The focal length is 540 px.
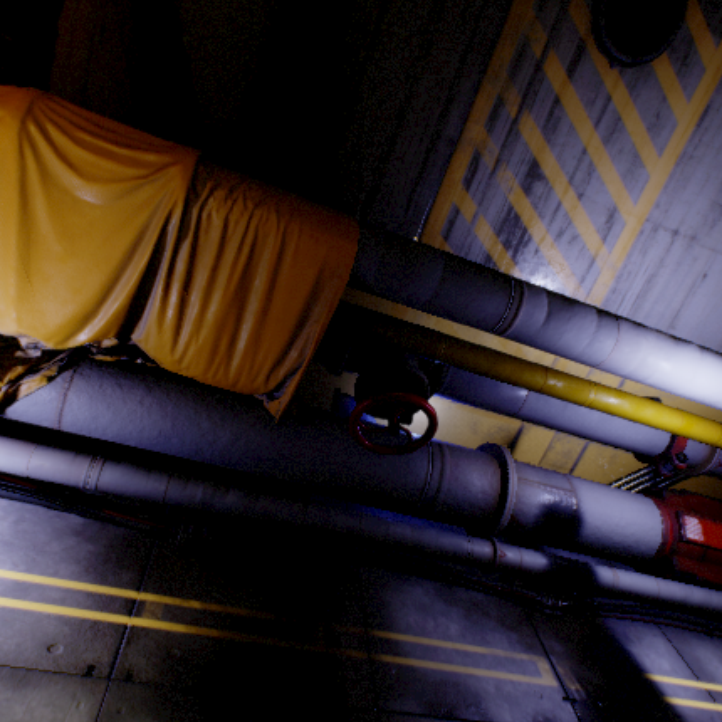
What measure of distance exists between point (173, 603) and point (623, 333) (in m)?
3.93

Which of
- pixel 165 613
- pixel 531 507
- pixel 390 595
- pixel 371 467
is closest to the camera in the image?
pixel 165 613

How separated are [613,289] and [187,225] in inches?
167

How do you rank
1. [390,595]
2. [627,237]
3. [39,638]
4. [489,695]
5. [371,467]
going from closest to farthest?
[39,638], [489,695], [390,595], [371,467], [627,237]

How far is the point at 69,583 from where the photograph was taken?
10.5 feet

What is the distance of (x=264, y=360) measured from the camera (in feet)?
13.6

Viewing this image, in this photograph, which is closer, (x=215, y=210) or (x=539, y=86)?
(x=215, y=210)

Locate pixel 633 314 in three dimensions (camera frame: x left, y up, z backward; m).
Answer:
(-2.92, 0.49, -5.70)

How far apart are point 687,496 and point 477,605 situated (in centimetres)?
301

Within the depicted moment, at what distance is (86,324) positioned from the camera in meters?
3.82

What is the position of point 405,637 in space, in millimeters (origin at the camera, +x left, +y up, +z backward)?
(-316, -1943, -3717)

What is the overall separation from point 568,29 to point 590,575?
4.76 meters

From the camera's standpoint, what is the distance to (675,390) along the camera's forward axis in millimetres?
4734

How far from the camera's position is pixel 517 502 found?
16.0 feet

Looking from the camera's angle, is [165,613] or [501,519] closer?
[165,613]

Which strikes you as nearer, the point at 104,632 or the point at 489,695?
the point at 104,632

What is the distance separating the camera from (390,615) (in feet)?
12.7

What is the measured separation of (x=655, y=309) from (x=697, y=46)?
95.7 inches

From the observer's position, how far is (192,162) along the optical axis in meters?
3.55

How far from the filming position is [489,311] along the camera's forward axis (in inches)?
164

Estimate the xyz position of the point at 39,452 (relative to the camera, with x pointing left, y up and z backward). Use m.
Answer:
(2.21, -0.64, -3.72)

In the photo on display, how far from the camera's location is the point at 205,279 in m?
3.81

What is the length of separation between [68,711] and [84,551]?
3.50 feet
